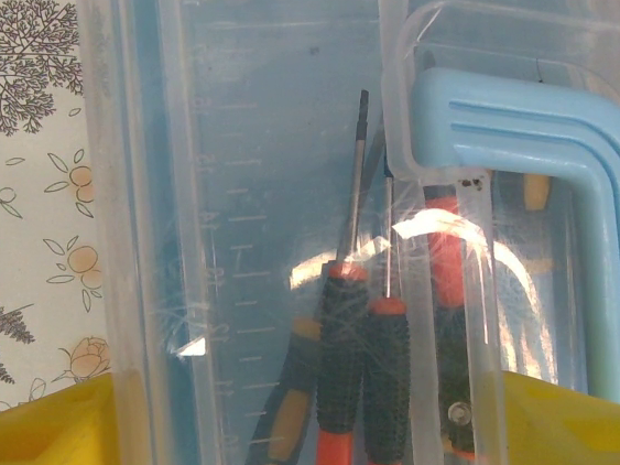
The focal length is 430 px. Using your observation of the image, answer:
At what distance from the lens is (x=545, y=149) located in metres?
0.09

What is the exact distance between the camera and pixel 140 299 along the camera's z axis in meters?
0.19

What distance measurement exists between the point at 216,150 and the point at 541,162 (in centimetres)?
14.4

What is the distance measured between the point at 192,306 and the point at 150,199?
5.2 centimetres

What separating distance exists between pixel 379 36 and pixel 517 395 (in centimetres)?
18.7

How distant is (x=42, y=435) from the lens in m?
0.07

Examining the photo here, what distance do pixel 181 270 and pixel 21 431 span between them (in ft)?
0.40

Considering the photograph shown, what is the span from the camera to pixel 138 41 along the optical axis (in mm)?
196

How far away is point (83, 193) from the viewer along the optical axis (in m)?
0.19

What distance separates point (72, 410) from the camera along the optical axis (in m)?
0.07

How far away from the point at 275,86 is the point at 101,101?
0.261ft

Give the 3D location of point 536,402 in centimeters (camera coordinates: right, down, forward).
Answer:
(4.1, 3.1, 7.7)

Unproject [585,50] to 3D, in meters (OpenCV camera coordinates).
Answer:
(0.155, -0.102, 0.241)

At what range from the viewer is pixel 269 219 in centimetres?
19.9

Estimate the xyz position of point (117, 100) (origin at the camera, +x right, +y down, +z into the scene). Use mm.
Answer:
(-88, -60, 195)

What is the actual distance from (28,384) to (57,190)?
8.6 cm

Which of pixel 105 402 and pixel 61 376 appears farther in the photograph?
pixel 61 376

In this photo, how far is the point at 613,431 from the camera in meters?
0.07

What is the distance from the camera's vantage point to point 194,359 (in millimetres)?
184

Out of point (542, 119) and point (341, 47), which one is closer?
point (542, 119)

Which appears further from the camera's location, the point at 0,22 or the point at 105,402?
the point at 0,22
